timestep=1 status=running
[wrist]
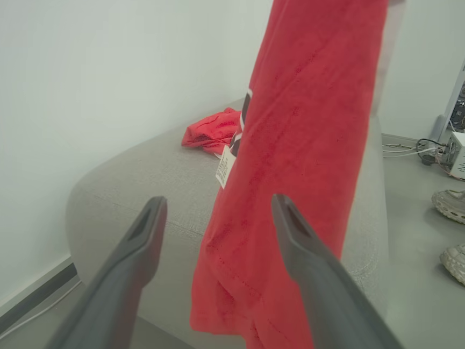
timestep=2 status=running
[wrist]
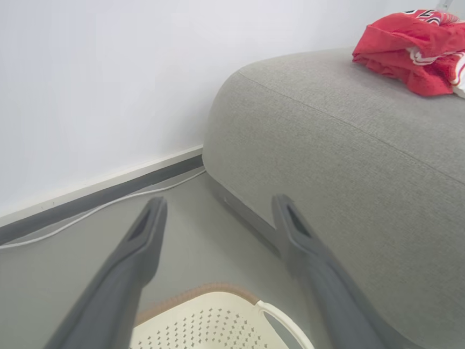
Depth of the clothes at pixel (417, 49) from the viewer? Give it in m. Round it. 0.36 metres, roughly.
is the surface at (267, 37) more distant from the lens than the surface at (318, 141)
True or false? True.
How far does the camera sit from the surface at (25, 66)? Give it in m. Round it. About 0.37 metres from the camera.
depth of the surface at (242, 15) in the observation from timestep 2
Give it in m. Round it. It's 0.58 metres away.
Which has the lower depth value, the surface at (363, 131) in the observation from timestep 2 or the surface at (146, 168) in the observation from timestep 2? Going with the surface at (363, 131) in the observation from timestep 2.
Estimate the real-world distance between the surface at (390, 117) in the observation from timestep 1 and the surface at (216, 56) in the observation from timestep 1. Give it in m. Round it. That's roughly 1.09 metres.
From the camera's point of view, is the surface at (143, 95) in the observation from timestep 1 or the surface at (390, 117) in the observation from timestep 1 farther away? That's the surface at (390, 117) in the observation from timestep 1.
